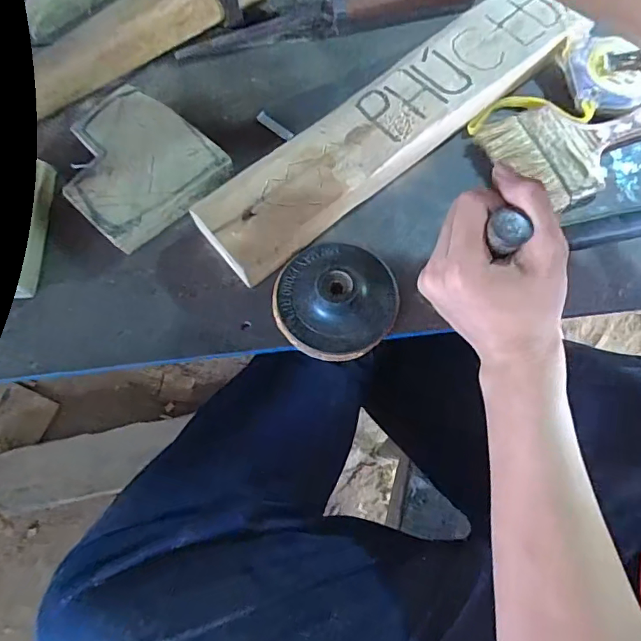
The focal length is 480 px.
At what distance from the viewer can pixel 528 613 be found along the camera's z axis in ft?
0.813

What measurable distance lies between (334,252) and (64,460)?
2.844 ft

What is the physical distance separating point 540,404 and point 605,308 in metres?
0.124

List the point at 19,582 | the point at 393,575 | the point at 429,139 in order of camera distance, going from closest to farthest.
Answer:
the point at 393,575, the point at 429,139, the point at 19,582

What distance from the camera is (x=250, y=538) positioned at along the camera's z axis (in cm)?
34.9

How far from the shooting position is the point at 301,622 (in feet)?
1.027

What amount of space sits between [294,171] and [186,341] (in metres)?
0.149

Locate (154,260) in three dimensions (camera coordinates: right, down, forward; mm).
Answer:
(-130, -47, 378)

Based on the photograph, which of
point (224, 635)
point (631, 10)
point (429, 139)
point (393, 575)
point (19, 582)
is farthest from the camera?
point (19, 582)

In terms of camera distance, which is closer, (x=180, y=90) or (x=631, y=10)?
(x=631, y=10)

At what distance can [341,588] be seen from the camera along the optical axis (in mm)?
332

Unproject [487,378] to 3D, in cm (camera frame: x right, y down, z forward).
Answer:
(11.0, 3.8, 31.9)

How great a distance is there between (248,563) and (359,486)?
2.312 feet

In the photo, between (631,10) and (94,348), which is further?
(94,348)

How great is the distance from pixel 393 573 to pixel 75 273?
1.082ft

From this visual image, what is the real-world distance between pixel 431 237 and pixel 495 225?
0.111 m

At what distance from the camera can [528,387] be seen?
0.977 ft

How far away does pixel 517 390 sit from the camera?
29.9 cm

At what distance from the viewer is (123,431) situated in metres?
1.012

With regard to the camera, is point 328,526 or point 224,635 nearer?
point 224,635

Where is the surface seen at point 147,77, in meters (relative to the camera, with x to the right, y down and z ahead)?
(-0.152, -0.214, 0.426)

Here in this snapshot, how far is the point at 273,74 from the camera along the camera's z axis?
1.440 ft

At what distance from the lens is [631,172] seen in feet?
1.309
